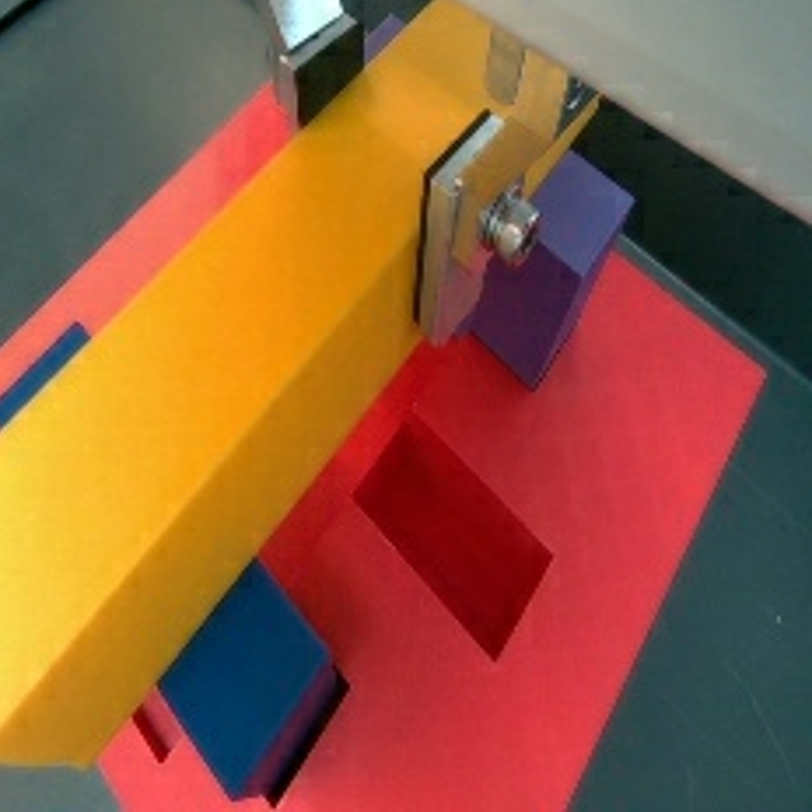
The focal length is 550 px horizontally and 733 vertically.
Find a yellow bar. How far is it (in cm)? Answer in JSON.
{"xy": [64, 572], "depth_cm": 8.6}
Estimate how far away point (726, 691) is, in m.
0.216
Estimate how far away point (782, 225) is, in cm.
23.9
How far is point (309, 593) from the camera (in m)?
0.179
